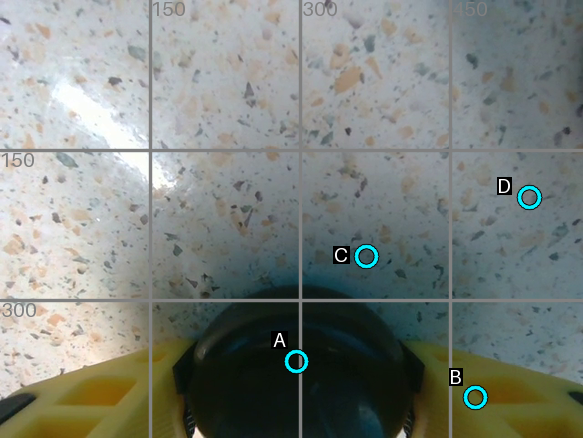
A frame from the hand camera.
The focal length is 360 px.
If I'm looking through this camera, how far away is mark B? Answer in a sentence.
It's about 6.1cm away.
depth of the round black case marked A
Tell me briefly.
Close to 6.9cm.
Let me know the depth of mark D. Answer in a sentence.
It's about 7.5cm away.
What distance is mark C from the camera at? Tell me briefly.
Roughly 8.1cm from the viewpoint.
